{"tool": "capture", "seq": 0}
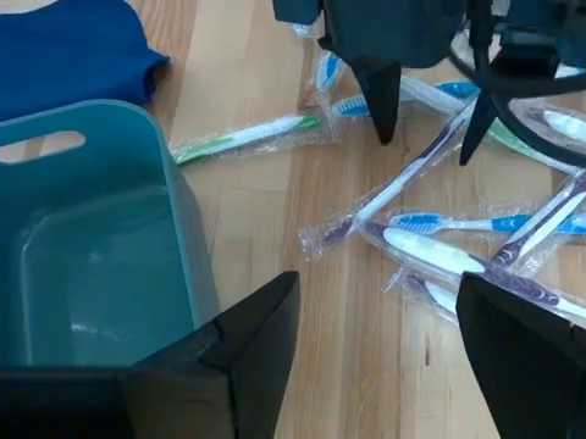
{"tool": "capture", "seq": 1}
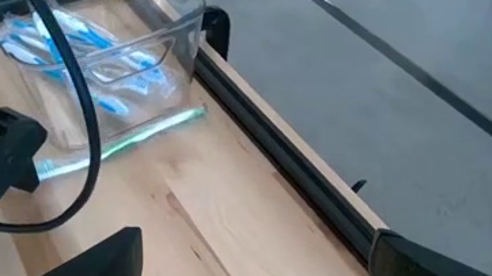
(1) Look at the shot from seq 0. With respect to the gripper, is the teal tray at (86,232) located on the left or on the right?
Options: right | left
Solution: left
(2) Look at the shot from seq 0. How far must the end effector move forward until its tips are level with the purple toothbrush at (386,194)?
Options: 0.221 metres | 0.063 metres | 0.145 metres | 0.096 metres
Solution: 0.145 metres
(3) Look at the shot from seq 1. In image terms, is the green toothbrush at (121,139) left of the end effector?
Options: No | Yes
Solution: Yes
